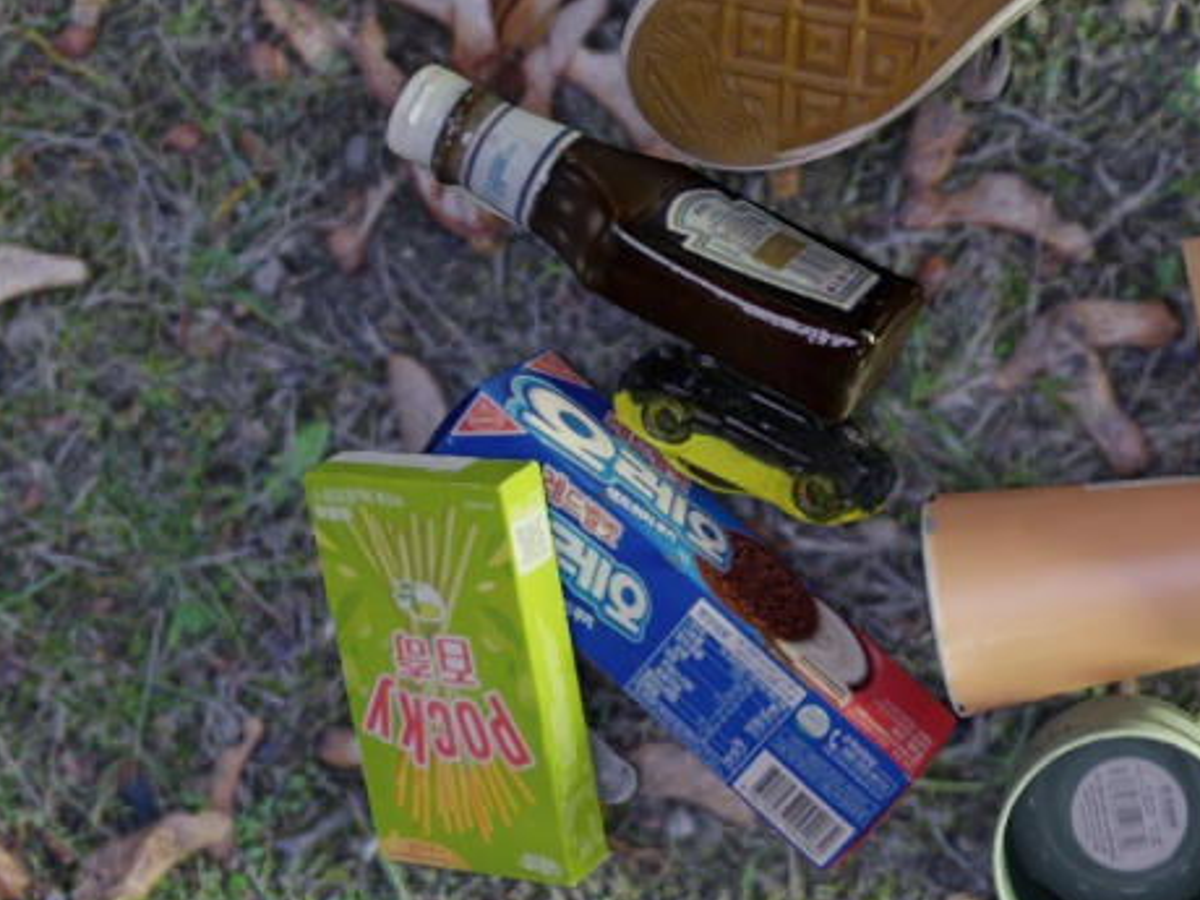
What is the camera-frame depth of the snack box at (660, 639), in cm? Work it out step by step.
Edges: (457, 403), (896, 801)
Actual span across the view ≈ 21.0 cm
Span in pixels = √((896 - 457)² + (801 - 403)²) = 593 px
Focal length ≈ 2390 px
Distance from the camera = focal length · actual span / span in pixels = 2390 · 21.0 / 593 = 84.6 cm
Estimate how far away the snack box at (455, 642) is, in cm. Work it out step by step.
Edges: (417, 453), (494, 875)
Actual span across the view ≈ 15.2 cm
Span in pixels = √((494 - 417)² + (875 - 453)²) = 429 px
Distance from the camera = focal length · actual span / span in pixels = 2390 · 15.2 / 429 = 84.7 cm
